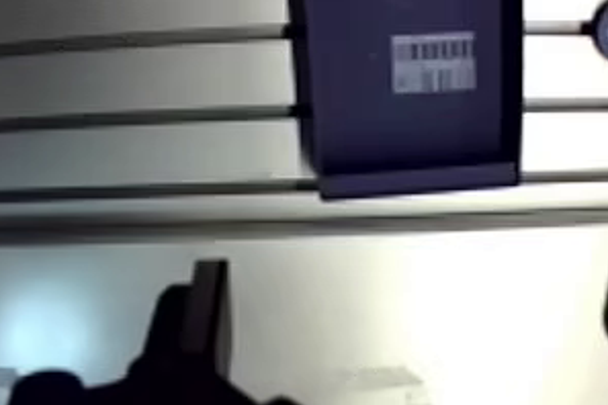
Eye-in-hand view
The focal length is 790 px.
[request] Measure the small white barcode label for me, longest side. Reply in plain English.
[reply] Along its longest axis, the small white barcode label measures 5.2 cm.
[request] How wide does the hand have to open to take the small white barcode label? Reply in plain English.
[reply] The width across the small white barcode label works out to 3.6 cm.
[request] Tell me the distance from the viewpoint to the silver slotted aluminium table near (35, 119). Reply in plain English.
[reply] The estimated depth of the silver slotted aluminium table from the camera is 49.1 cm.
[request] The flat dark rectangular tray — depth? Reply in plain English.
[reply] The flat dark rectangular tray lies at roughly 46.4 cm from the camera.
